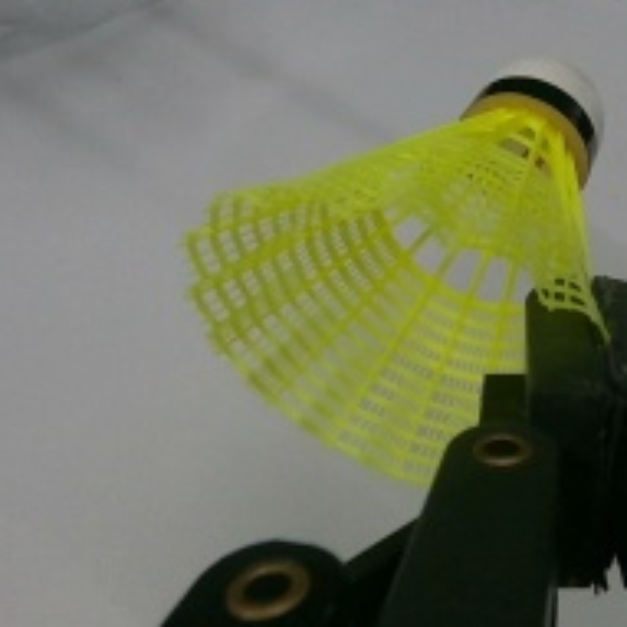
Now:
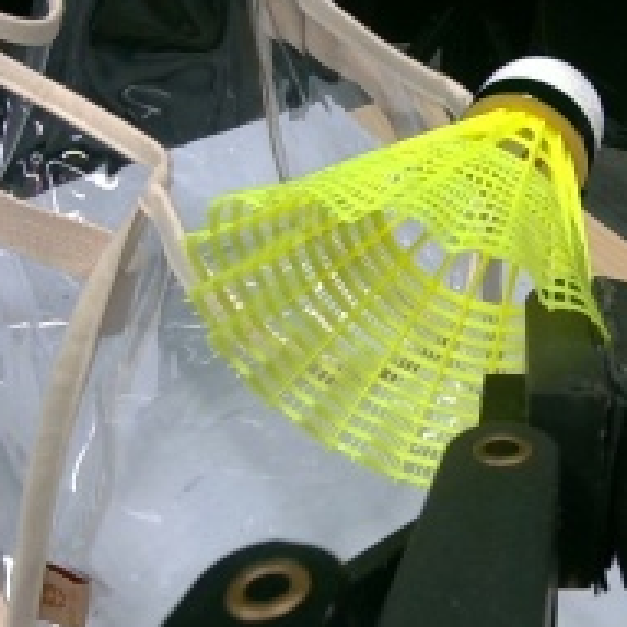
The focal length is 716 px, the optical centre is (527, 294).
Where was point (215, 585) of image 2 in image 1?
on the gripper
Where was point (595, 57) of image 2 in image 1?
out of view
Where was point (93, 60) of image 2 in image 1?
out of view
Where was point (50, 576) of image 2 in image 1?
out of view
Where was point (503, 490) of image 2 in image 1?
on the gripper
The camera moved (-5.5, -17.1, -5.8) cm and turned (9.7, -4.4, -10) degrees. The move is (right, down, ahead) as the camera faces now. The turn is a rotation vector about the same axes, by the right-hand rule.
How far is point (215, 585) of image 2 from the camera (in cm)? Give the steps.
Match in image 1: it moves with the camera, so can't triangulate
Estimated depth ≈ 5.8 cm
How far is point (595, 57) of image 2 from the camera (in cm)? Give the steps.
Match in image 1: out of view, so can't triangulate
Estimated depth ≈ 169.0 cm
